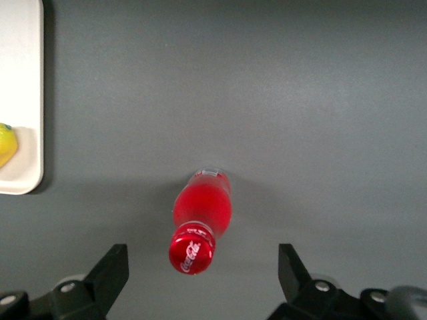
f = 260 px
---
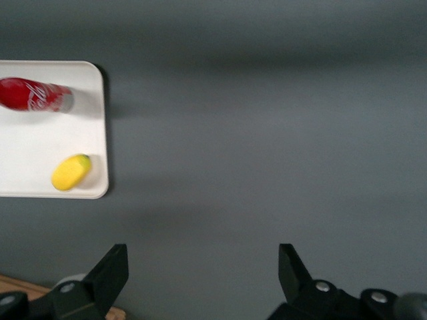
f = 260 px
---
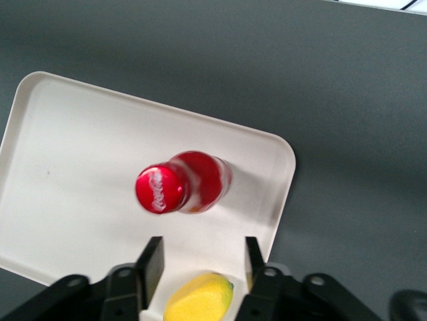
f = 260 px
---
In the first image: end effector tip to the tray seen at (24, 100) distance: 12.5 inches
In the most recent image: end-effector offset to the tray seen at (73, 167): Left 7.2 inches, up 0.8 inches, forward 7.5 inches
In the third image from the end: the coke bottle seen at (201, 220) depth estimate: 6.8 inches
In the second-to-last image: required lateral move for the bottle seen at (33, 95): Left
